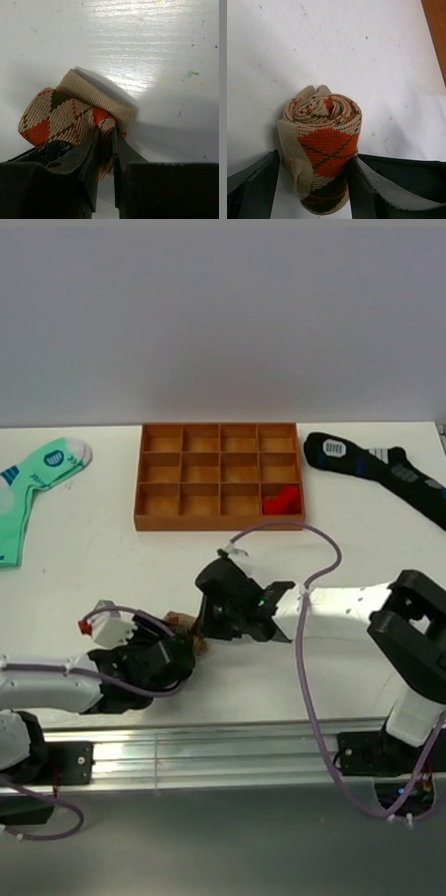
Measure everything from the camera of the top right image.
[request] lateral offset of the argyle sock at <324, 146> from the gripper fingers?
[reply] 8 millimeters right
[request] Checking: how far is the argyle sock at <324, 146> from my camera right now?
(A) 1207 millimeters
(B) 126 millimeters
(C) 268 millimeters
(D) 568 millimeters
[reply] (B) 126 millimeters
